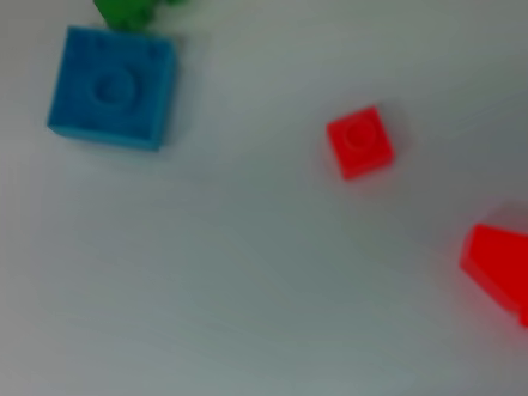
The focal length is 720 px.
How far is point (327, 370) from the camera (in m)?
0.214
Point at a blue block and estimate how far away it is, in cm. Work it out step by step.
Location: (113, 87)
Edges: (58, 77), (172, 96)
Size in pixels = √((172 - 58)² + (96 - 77)²) = 116 px
Actual size ≈ 3.4 cm
Depth = focal length · actual size / size in pixels = 720 · 3.4 / 116 = 21.1 cm
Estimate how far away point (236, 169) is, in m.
0.224
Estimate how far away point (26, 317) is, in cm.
21.9
